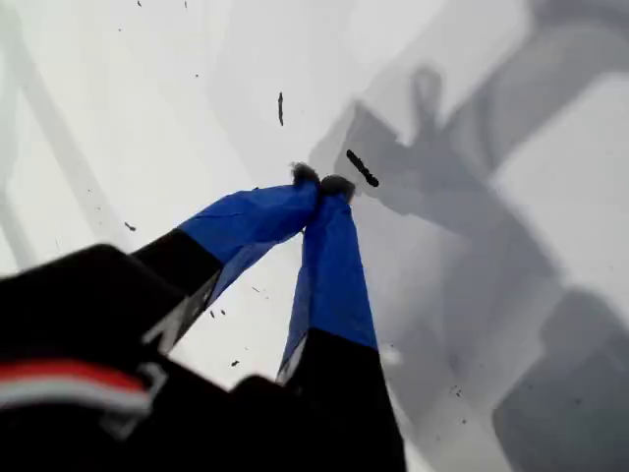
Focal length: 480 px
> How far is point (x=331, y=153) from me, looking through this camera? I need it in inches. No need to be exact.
around 5 inches
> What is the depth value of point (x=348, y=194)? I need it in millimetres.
around 136 millimetres
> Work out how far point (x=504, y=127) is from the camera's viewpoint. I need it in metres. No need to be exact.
around 0.11 metres
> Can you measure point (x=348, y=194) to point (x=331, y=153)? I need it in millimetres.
around 12 millimetres
